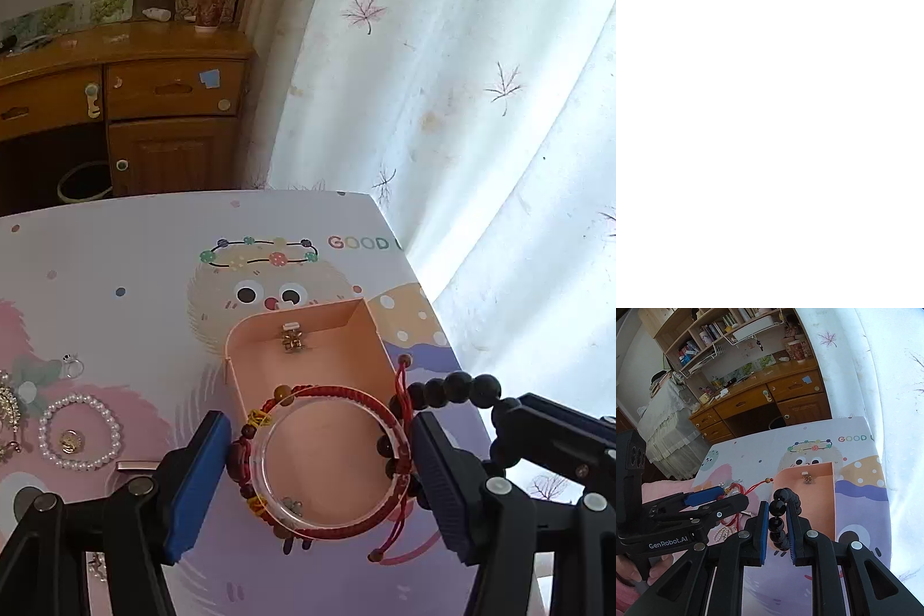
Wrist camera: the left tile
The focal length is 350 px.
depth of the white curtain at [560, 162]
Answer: 7.7 inches
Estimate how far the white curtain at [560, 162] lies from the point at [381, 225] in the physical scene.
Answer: 11.3 inches
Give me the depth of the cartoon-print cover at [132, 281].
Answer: 12.8 inches
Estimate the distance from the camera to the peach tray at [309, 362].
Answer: 12.7 inches
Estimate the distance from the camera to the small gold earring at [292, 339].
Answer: 12.5 inches
